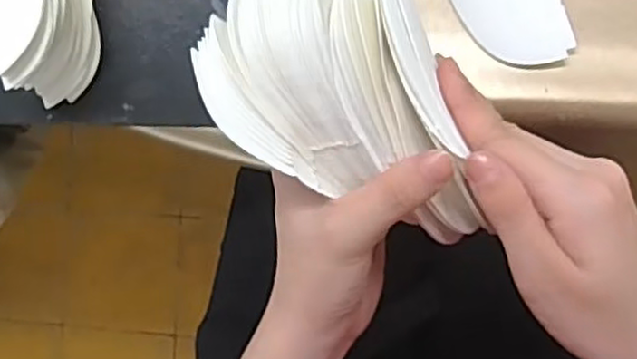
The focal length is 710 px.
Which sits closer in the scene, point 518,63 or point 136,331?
point 518,63

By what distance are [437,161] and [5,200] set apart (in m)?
0.508

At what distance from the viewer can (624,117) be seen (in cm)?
41.1

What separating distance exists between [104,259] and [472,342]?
2.550 ft

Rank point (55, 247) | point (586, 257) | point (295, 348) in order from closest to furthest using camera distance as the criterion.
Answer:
point (586, 257)
point (295, 348)
point (55, 247)

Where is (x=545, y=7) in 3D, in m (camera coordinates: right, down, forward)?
(0.128, -0.098, 0.408)

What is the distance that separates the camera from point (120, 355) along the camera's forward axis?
3.915 ft

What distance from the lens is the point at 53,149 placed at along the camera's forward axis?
1111 mm

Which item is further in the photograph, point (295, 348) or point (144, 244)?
point (144, 244)

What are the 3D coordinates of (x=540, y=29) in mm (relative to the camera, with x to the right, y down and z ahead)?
(125, -85, 408)

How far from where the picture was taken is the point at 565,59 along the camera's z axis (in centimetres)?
41.2

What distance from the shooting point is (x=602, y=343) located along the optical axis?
11.67 inches

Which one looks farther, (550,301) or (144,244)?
(144,244)

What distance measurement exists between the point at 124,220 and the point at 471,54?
85.3 cm

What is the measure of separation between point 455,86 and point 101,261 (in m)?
0.969

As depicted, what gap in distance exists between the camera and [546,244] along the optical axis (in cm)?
28.9

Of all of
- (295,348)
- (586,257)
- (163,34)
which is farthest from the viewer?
(163,34)

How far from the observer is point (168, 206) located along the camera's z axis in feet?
3.775

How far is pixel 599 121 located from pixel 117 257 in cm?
91.1

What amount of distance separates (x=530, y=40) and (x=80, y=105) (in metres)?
0.264

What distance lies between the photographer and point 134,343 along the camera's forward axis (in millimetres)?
1193

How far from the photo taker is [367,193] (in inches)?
11.65

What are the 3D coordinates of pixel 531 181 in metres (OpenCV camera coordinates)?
(0.084, 0.000, 0.291)
